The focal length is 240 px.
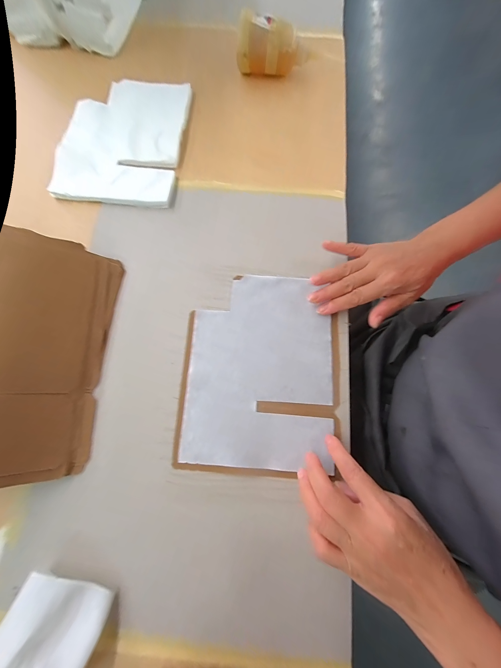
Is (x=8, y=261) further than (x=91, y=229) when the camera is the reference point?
No

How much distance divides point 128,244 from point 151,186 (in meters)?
0.094

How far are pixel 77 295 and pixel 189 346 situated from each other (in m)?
0.150

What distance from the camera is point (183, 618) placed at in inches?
9.37

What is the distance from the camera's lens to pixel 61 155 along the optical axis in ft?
1.185

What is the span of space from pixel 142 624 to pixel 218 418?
209mm

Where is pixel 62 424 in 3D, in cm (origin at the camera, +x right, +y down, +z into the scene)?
(-21.2, 10.2, 27.2)

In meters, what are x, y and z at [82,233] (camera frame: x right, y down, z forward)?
(-0.245, -0.146, 0.352)

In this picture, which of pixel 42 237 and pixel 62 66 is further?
pixel 62 66

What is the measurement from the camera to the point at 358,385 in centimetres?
35.3

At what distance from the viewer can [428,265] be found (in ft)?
0.927

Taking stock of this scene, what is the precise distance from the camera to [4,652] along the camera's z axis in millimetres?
204

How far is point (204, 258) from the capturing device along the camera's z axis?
34.2cm

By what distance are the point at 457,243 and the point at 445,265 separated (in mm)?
27

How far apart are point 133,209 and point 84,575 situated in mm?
439

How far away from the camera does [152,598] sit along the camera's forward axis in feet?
0.786

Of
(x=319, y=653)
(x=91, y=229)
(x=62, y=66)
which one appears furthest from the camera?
(x=62, y=66)

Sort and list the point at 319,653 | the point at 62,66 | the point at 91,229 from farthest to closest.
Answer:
the point at 62,66, the point at 91,229, the point at 319,653

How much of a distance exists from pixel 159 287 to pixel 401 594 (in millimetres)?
388

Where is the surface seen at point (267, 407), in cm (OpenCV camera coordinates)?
(2.1, 8.9, 29.1)

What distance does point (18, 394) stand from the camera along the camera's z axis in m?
0.251

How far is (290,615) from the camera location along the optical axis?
0.791ft

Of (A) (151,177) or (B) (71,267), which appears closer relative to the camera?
(B) (71,267)
